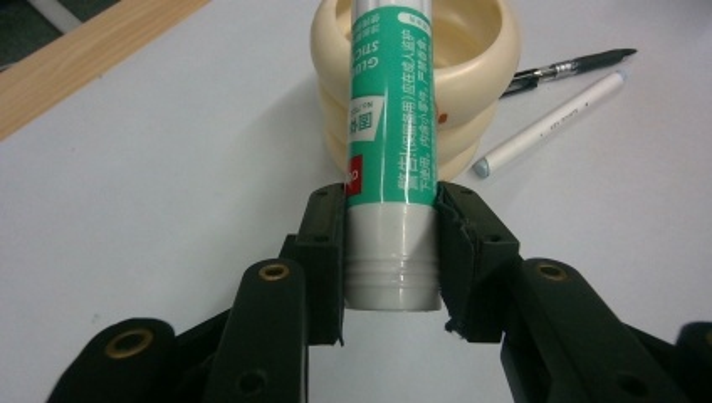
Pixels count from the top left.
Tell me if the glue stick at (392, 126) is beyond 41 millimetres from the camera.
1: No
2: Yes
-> 2
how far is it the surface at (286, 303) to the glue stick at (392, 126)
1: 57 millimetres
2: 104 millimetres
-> 1
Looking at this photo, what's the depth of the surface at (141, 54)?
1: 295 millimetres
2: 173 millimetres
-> 1
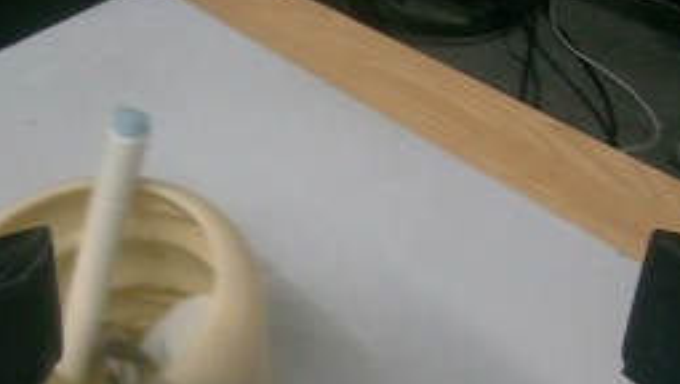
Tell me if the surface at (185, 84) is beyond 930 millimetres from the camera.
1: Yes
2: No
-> 2
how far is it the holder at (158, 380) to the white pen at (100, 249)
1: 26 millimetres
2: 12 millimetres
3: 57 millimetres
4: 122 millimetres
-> 3
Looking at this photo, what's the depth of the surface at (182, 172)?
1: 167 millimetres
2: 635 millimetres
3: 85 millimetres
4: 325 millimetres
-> 4
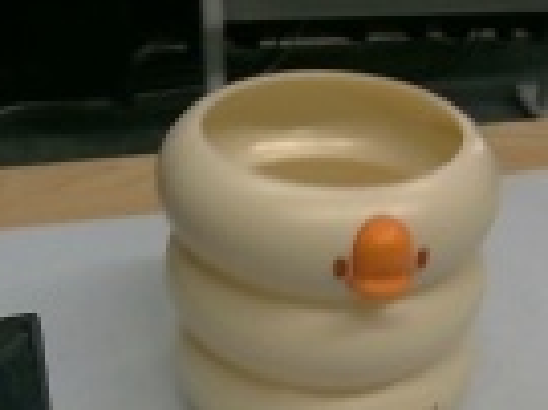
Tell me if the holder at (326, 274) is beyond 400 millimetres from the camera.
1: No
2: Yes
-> 1
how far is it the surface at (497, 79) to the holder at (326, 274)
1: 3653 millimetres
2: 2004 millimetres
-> 2
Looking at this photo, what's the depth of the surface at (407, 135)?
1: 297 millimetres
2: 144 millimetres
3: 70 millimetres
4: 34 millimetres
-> 1
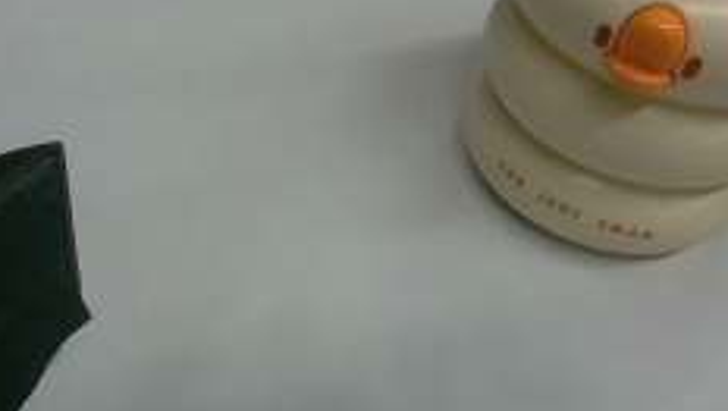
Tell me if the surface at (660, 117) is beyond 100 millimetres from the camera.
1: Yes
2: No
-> 1
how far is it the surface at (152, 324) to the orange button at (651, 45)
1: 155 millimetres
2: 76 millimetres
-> 1
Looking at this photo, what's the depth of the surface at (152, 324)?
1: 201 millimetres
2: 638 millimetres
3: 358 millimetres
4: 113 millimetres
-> 1
